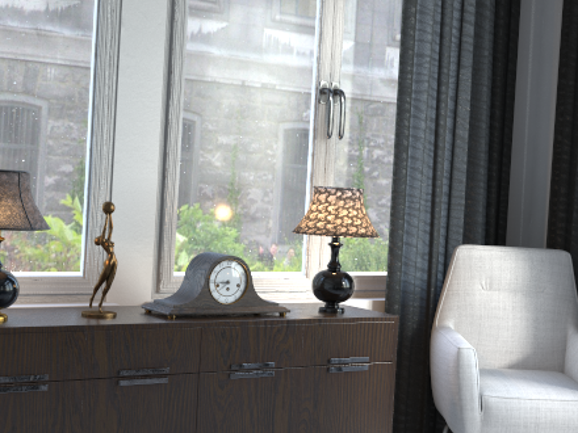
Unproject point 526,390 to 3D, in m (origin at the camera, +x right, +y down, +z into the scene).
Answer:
(0.76, 0.56, 3.69)

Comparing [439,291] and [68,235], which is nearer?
[68,235]

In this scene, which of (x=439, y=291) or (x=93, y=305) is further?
(x=439, y=291)

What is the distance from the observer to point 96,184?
143 inches

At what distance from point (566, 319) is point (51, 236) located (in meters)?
1.83

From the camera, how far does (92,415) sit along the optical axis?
3.16 m

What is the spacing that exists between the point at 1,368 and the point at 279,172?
133 cm

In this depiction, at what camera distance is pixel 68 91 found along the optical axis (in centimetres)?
361

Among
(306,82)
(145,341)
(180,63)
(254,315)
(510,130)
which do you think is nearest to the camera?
(145,341)

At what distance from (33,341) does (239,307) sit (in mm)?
650

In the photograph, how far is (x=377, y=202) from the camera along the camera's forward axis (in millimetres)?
4249

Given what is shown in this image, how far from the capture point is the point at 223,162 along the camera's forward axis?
3906 mm

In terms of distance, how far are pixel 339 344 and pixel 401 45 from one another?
1.15 m

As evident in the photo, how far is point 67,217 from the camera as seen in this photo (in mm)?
3633

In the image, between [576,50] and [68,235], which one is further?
[576,50]

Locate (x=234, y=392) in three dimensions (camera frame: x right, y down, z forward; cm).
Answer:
(-15, 51, 338)

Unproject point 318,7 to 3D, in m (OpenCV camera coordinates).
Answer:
(0.10, -0.73, 4.05)

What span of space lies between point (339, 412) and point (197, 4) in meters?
1.39

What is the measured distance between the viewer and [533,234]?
4.61 metres

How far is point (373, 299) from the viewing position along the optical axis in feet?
13.6

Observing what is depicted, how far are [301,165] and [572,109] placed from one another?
1.06 meters

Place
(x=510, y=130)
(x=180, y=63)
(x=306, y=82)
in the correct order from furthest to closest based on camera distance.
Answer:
(x=510, y=130) > (x=306, y=82) > (x=180, y=63)

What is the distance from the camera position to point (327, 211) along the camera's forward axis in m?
3.61
